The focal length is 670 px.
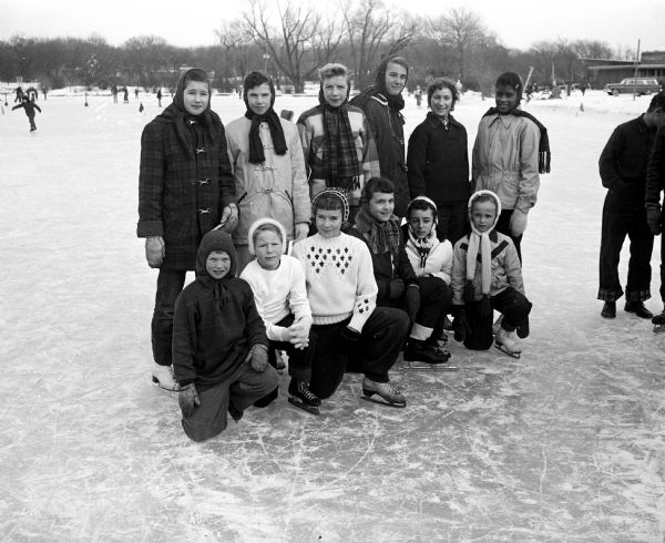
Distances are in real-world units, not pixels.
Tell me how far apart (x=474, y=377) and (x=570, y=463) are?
3.29ft

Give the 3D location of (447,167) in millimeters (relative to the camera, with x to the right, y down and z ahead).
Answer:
(742, -670, 4340)

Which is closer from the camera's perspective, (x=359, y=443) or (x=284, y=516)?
(x=284, y=516)

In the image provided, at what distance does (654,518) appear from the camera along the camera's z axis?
98.2 inches

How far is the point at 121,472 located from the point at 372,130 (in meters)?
2.48

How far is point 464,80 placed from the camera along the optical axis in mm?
71375

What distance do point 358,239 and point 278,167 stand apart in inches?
23.5

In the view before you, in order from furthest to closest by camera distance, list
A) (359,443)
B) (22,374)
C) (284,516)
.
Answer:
(22,374), (359,443), (284,516)

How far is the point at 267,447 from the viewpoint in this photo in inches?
120

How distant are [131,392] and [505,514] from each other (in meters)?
2.09

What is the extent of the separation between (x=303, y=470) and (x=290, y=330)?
2.38 feet

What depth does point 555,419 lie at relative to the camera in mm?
3307

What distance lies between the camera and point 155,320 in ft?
11.9

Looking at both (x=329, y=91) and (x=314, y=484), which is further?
(x=329, y=91)

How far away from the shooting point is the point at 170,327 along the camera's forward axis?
360cm

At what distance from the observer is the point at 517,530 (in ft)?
7.97

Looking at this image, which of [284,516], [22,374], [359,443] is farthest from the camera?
[22,374]

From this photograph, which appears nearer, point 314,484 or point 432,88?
point 314,484

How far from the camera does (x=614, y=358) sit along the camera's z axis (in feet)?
13.4

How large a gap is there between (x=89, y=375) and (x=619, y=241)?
3642 mm

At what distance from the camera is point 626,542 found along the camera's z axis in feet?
7.73

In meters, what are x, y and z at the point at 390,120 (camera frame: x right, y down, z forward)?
(0.37, -0.96, 4.25)

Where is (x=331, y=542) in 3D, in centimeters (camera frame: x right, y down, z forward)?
(0, 95, 236)
